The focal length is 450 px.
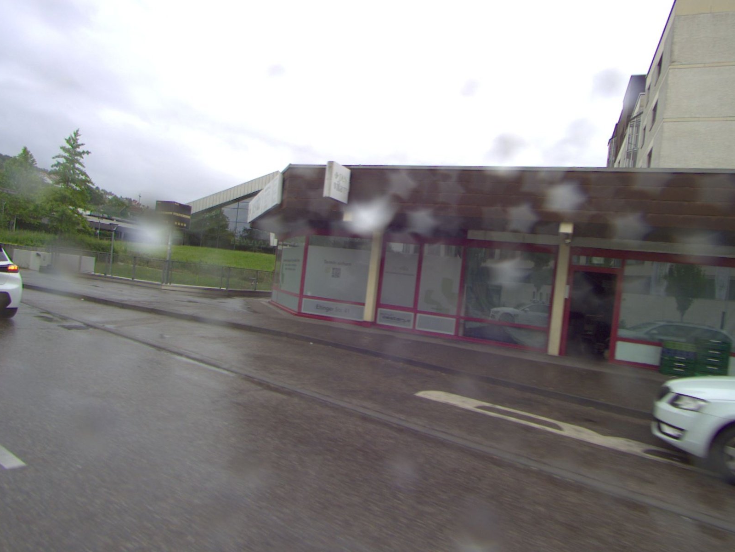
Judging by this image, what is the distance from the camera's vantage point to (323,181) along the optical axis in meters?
11.6

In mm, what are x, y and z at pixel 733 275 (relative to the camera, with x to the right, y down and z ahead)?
(8327, -7, 9984)

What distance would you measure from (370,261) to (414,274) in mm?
1324

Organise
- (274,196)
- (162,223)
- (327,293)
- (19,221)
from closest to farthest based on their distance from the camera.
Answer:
(274,196) → (327,293) → (162,223) → (19,221)

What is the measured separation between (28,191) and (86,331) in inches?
2821

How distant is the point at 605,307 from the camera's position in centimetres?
1413

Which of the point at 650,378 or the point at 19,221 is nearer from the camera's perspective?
the point at 650,378

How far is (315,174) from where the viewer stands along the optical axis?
11732 mm

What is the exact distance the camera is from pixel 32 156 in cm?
6618

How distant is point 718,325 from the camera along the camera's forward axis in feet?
32.8

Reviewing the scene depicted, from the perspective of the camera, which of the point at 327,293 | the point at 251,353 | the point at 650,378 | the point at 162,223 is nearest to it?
the point at 251,353

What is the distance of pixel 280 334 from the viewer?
1008 centimetres

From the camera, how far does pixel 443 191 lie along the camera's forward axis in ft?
34.0

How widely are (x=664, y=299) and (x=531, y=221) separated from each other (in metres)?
3.84

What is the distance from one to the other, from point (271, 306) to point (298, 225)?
3.67 metres

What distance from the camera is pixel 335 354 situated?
28.6 ft

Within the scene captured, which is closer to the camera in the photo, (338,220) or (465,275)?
(465,275)

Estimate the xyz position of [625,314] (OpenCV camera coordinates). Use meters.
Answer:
(6.26, 0.90, 10.75)

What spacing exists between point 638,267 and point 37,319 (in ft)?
43.1

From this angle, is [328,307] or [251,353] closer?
[251,353]

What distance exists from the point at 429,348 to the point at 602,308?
290 inches

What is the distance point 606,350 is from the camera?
1162 centimetres

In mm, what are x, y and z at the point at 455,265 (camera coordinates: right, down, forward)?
(2419, -282, 12452)
